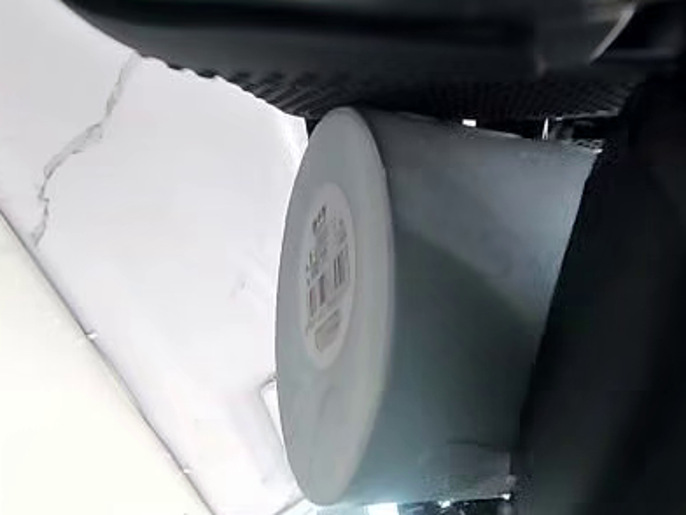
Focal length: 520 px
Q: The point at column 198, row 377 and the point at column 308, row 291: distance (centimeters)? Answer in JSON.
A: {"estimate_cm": 77.1}
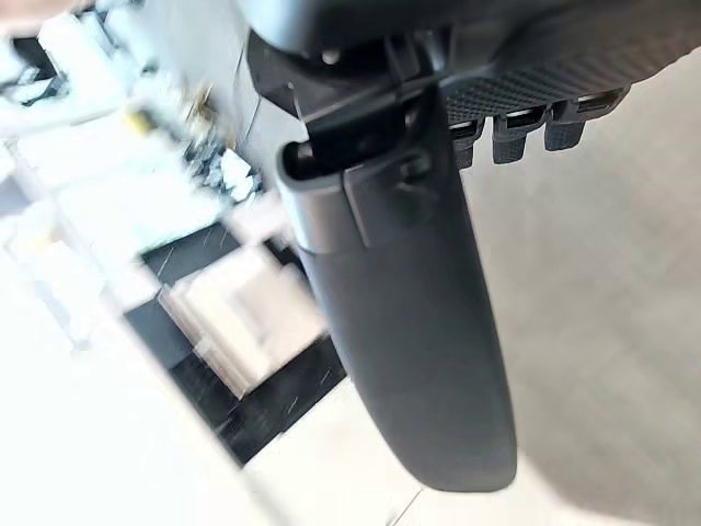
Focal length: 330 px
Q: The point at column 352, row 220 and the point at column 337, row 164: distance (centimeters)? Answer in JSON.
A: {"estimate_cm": 0.9}
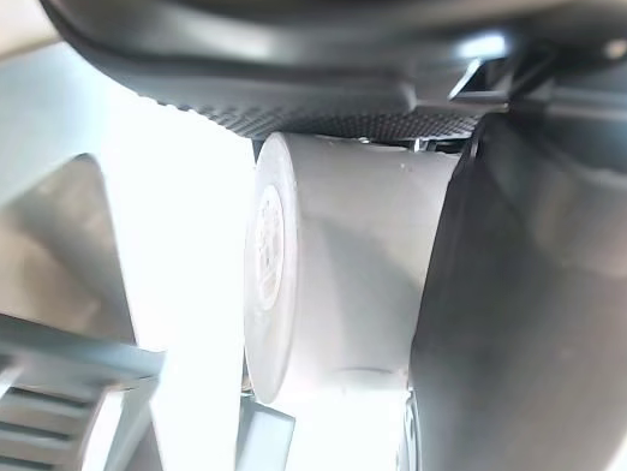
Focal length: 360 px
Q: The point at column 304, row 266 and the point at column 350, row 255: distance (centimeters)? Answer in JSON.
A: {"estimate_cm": 0.9}
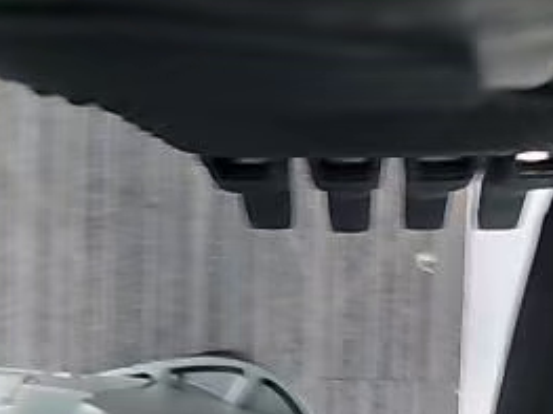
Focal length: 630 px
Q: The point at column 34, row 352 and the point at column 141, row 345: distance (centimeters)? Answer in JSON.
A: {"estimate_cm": 9.6}
